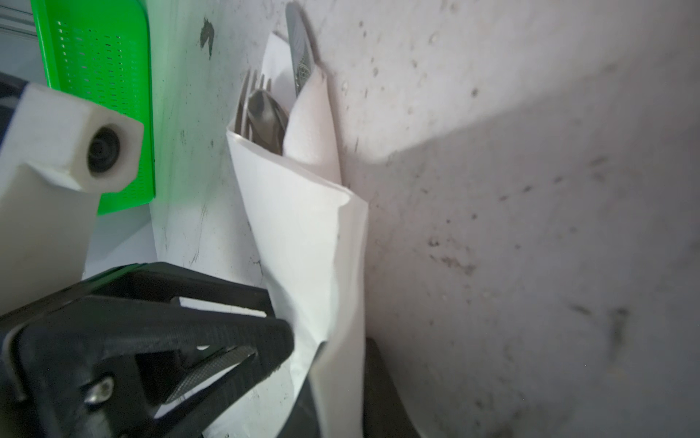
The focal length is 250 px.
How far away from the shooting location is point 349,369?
75 mm

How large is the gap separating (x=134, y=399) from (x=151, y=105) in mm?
422

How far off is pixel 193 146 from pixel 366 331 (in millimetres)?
241

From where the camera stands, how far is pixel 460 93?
6.2 cm

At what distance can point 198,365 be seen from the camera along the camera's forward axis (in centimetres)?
12.6

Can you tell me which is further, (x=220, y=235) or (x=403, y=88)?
(x=220, y=235)

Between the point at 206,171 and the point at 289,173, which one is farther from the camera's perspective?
the point at 206,171

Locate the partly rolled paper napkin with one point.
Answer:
[303,227]

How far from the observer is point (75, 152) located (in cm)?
9.1

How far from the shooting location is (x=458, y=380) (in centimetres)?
7.2

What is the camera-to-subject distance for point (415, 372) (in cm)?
8.3

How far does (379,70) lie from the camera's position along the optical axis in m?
0.078

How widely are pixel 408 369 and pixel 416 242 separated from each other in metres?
0.043

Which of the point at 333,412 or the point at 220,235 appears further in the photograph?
the point at 220,235

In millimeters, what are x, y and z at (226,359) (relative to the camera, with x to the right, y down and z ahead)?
(-63, 72, 128)

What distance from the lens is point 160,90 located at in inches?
12.86

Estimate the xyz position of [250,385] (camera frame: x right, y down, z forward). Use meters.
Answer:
(-0.039, 0.067, 0.101)

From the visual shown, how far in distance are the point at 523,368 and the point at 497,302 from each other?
0.051ft
